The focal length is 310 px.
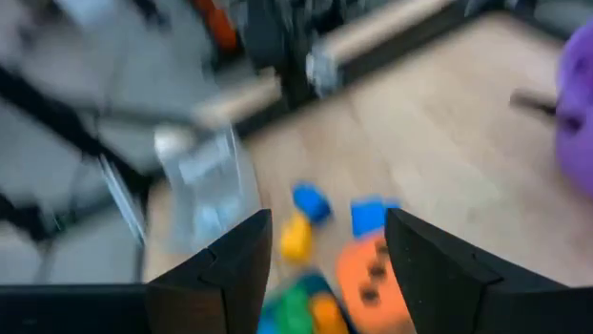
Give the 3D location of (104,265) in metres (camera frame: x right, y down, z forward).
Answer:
(-0.344, 0.177, 0.547)

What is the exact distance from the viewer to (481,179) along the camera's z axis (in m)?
0.37

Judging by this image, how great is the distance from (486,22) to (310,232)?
1.568ft

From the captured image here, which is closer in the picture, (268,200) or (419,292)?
(419,292)

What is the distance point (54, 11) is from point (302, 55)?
5289mm

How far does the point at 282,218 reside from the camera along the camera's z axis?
45.6 centimetres

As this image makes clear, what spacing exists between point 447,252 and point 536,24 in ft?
1.86

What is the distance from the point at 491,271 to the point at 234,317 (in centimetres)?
5.3

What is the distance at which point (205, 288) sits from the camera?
0.182ft

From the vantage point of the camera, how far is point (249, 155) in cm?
54.2

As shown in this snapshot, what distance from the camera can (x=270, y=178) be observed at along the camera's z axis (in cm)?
51.3

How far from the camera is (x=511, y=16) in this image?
502mm

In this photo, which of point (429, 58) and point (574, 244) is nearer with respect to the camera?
point (574, 244)

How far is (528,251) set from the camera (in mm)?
308

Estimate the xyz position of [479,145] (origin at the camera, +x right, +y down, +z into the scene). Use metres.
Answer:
(0.239, -0.028, 0.400)

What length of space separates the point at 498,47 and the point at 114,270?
29.08 inches

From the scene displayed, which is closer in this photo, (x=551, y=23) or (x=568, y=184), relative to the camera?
(x=568, y=184)

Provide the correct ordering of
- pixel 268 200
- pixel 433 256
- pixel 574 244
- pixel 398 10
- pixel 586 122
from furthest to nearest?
1. pixel 398 10
2. pixel 268 200
3. pixel 574 244
4. pixel 586 122
5. pixel 433 256

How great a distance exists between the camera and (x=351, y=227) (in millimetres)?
403

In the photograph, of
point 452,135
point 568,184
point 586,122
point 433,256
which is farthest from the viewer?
point 452,135

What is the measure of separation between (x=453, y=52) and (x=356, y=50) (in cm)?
17.8

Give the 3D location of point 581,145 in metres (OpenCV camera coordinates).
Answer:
(0.253, -0.019, 0.269)

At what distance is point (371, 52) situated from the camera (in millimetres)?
585
